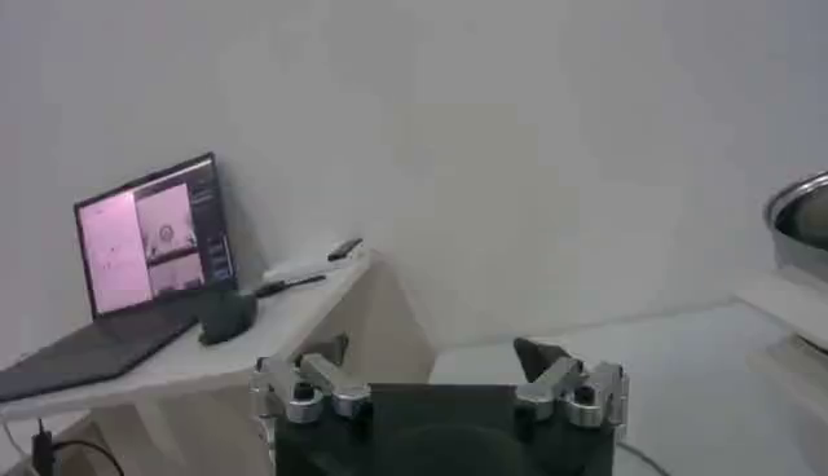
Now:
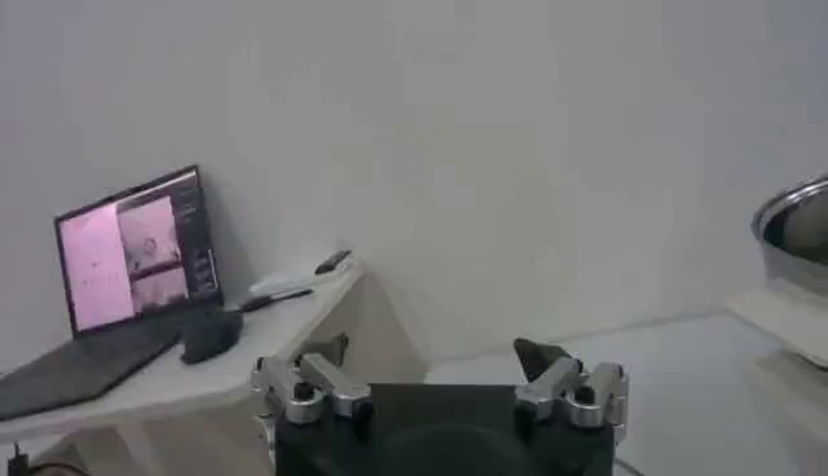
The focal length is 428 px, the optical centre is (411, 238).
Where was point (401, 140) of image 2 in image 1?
[413, 129]
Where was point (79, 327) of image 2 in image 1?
[99, 310]
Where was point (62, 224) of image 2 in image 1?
[82, 210]
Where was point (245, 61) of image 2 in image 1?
[259, 50]
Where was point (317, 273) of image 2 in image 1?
[329, 260]
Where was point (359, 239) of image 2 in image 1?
[370, 228]
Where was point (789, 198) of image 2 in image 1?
[801, 188]
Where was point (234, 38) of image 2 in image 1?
[249, 27]
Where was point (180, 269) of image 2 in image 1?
[196, 255]
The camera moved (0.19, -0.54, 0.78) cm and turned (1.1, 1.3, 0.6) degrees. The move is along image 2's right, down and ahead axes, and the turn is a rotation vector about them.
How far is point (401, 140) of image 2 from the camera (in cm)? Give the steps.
Match in image 1: (413, 129)
Lens distortion: small
Corrected for the turn = (413, 129) rotated by (-1.1, -1.3, -0.6) degrees = (402, 138)
Shift in y = 138 - 140 = -2 px, too small to triangulate
Estimated depth ≈ 66.5 cm
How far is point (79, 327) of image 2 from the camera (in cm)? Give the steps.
Match in image 1: (99, 310)
Lens distortion: small
Corrected for the turn = (99, 310) rotated by (-1.1, -1.3, -0.6) degrees = (84, 323)
Shift in x = 84 - 79 = 5 px, too small to triangulate
Estimated depth ≈ 83.4 cm
